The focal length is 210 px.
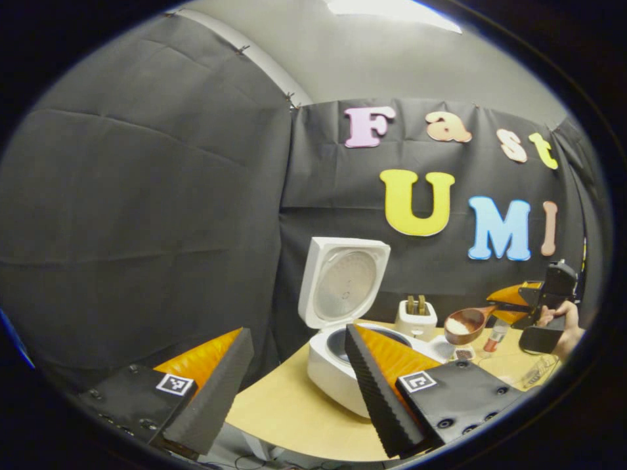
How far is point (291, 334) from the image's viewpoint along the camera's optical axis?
1.09 m

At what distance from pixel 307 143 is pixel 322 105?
0.39m

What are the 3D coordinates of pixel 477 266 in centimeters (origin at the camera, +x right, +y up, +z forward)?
(75.6, -15.5, 73.4)

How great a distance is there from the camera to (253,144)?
897 millimetres

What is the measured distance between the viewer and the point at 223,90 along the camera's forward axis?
0.65 meters

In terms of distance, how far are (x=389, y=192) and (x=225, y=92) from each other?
91.4 cm

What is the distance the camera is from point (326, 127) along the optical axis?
1.13 meters

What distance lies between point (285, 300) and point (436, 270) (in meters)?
0.79

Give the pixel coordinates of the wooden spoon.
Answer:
[464,325]

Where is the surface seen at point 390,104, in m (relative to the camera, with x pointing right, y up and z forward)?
(0.490, 0.911, 0.991)

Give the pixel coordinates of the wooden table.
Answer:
[284, 412]

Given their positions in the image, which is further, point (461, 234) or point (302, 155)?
point (302, 155)

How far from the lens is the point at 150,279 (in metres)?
0.47

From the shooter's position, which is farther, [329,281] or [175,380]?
[329,281]

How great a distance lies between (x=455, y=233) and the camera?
2.586ft

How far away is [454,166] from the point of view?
80.1cm

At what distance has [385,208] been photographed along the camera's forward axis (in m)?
0.91

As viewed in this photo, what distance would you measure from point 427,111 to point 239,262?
4.500ft
